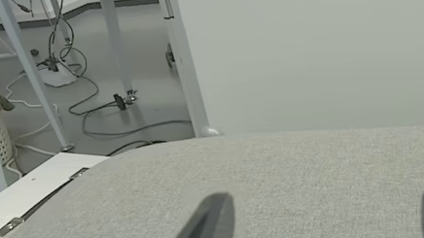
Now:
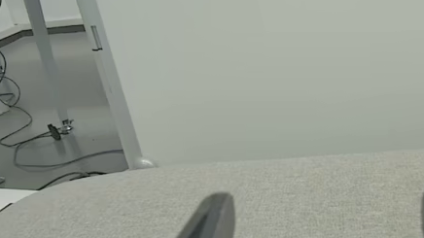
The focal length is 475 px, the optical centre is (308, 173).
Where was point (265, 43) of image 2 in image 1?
[337, 11]
